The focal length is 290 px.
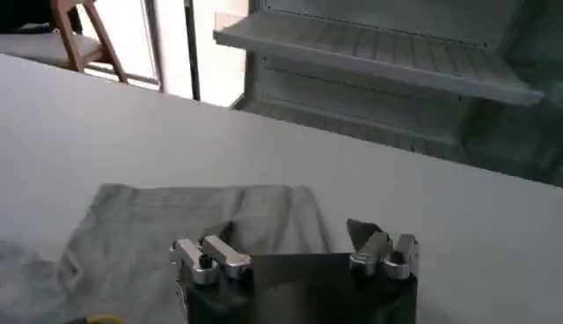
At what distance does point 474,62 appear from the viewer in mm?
880

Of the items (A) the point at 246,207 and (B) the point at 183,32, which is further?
(B) the point at 183,32

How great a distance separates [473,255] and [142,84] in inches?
80.49

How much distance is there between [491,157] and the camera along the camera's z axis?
94.1 centimetres

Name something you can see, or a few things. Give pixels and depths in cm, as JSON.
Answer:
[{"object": "sleeve", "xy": [177, 229], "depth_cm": 22.2}]

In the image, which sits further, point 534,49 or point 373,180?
point 534,49

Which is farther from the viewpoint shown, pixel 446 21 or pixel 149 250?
pixel 446 21

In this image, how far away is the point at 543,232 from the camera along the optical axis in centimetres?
25.8

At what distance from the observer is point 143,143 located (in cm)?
30.3

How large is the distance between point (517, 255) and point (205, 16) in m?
1.596

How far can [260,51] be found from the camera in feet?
2.814

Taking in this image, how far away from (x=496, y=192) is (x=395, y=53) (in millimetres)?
684

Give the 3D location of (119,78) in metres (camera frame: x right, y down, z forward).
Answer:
(-0.900, -0.480, 1.568)

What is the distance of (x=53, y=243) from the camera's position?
20.2 cm

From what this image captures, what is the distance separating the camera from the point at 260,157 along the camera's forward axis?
0.305 metres

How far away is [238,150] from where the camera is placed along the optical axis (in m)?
0.309

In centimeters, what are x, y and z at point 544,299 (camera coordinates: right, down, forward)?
(18.5, 9.4, 20.6)

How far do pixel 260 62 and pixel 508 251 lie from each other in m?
1.171
